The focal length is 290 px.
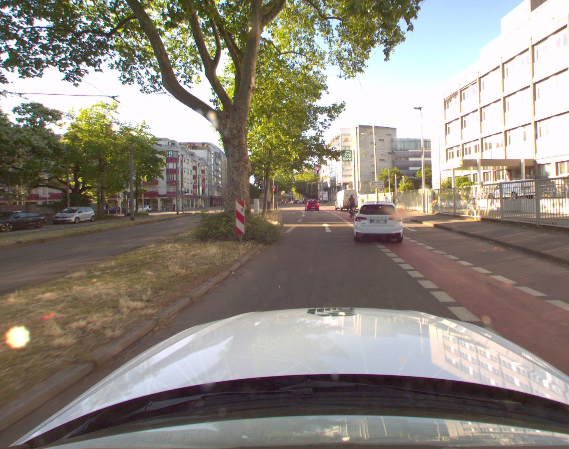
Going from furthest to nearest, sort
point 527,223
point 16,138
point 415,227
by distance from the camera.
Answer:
point 16,138
point 415,227
point 527,223

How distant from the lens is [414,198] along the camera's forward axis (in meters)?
26.3

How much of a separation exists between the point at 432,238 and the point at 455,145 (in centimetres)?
4554

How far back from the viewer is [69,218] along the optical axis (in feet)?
98.7

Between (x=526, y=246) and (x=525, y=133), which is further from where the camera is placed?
(x=525, y=133)

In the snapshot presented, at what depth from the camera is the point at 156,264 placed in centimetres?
688

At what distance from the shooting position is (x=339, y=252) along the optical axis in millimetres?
8156

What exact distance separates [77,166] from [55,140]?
27.2 feet

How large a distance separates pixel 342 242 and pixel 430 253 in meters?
3.11

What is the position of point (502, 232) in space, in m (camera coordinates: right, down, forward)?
(8.36, 0.35, 10.11)

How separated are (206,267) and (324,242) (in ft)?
16.0

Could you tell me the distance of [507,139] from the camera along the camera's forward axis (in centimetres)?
3486

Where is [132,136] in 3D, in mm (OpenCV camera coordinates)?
(-17329, -10254, 36067)

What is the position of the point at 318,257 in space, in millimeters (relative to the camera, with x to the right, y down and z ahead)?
(921, 830, 7553)

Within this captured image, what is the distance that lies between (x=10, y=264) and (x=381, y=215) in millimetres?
10754

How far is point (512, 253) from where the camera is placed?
286 inches

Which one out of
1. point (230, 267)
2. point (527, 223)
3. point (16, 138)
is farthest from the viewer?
point (16, 138)

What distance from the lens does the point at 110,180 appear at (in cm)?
3528

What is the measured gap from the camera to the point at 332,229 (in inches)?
557

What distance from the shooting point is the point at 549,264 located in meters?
6.04

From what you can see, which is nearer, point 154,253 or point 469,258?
point 469,258

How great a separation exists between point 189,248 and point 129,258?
1416mm

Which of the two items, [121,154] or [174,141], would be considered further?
[174,141]
